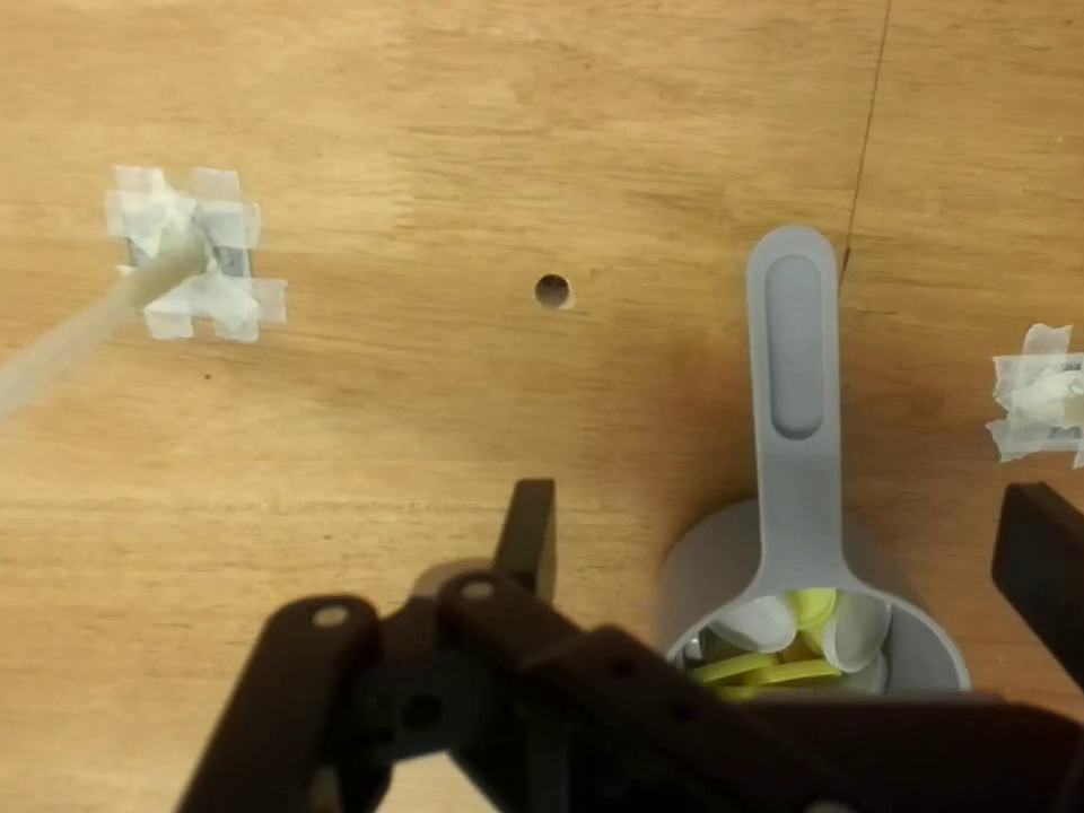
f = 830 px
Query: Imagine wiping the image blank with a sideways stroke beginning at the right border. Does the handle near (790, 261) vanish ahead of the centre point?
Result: yes
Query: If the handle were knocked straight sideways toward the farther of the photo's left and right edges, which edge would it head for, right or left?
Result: left
